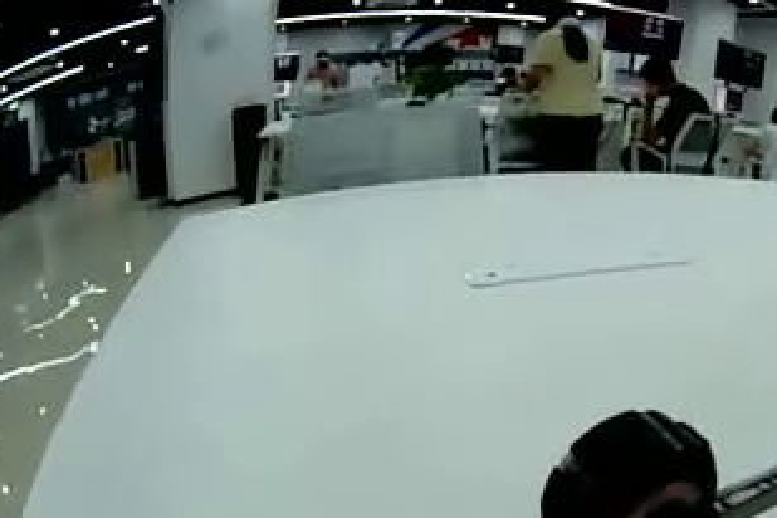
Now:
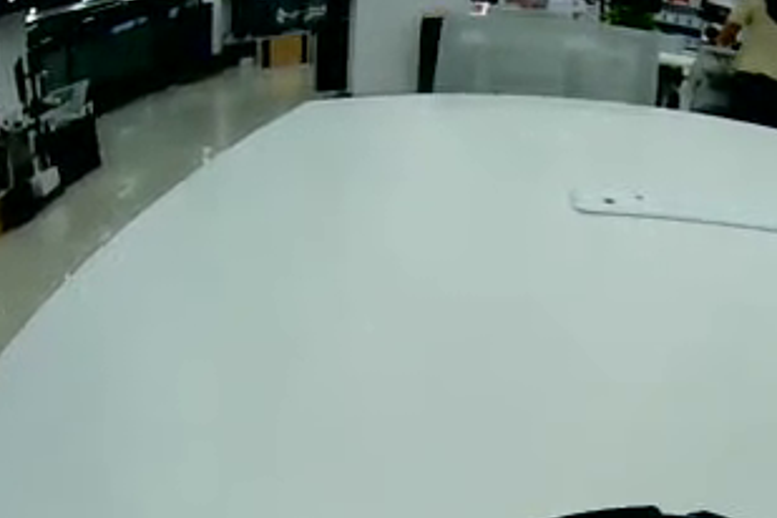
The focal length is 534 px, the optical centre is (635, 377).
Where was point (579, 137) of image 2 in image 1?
[439, 220]
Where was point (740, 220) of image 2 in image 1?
[587, 267]
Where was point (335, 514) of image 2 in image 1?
[424, 503]
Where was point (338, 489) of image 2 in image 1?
[417, 490]
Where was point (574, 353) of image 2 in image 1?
[518, 383]
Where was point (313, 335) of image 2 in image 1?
[337, 410]
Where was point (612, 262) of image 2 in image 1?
[513, 320]
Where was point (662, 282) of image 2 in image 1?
[551, 326]
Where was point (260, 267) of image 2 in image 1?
[257, 373]
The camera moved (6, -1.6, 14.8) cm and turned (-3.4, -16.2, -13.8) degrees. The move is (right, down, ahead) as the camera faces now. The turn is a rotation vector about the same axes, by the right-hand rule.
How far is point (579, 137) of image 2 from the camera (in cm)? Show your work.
Same point in image 1: (439, 220)
Lens distortion: too large to triangulate
Depth ≈ 63.1 cm
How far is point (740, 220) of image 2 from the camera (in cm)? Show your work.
Same point in image 1: (587, 267)
Lens distortion: too large to triangulate
Depth ≈ 47.0 cm
